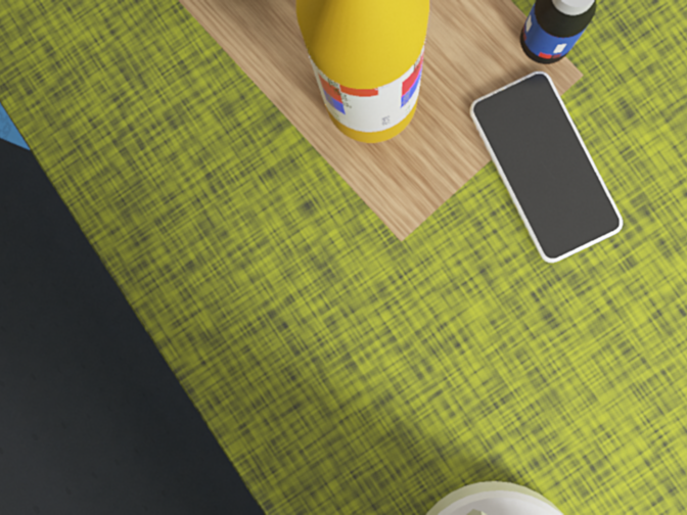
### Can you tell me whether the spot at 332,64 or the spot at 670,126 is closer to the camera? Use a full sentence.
Between the spot at 670,126 and the spot at 332,64, the nearer to the camera turns out to be the spot at 332,64.

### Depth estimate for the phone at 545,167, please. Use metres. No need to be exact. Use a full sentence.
The z-distance from the camera to the phone at 545,167 is 0.57 m.

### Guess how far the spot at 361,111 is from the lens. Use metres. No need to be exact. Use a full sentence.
The photo places the spot at 361,111 at a depth of 0.49 m.

